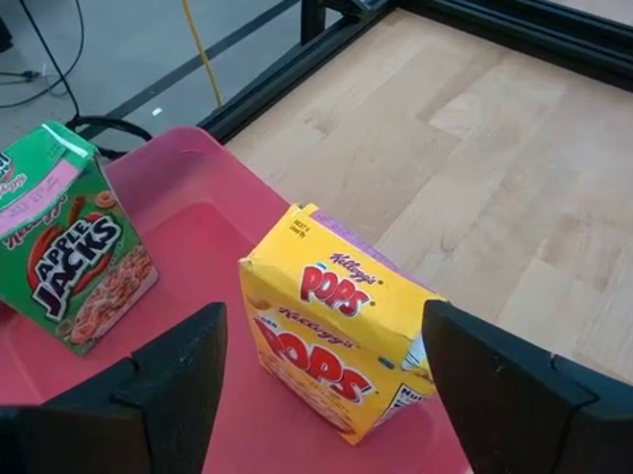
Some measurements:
Is the gripper more to the left than the pink tray located at (193, 166) is?
no
How far does the TCP still need to travel forward to reach the level of the pink tray located at (193, 166) in inches? Just the number.
8.3
